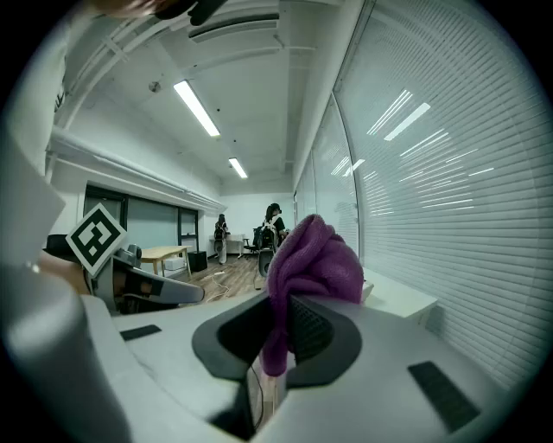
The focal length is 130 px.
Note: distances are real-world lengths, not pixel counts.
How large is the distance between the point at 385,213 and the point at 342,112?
97.4 centimetres

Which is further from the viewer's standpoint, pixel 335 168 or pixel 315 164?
pixel 315 164

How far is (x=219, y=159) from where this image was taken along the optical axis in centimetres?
378.0

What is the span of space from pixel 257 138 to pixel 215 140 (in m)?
1.102

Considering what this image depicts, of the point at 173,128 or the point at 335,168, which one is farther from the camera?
the point at 173,128

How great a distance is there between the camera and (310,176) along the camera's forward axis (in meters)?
2.237

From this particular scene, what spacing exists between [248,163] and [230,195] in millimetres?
1523

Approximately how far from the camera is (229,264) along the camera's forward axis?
3758 mm

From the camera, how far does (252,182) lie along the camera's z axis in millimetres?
5014

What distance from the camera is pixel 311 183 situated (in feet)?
7.239

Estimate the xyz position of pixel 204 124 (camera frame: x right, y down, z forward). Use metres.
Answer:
(-1.265, -1.697, 1.745)

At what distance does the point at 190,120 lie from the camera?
82.42 inches

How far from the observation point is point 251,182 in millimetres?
5017

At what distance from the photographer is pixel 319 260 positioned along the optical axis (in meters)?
0.103

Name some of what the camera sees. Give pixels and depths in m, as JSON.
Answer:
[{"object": "cloth", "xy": [310, 265], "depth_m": 0.103}]

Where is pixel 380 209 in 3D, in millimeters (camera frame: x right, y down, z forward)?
(593, -77, 642)

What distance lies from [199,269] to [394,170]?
3.865 metres

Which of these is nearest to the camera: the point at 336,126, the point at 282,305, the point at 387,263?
the point at 282,305
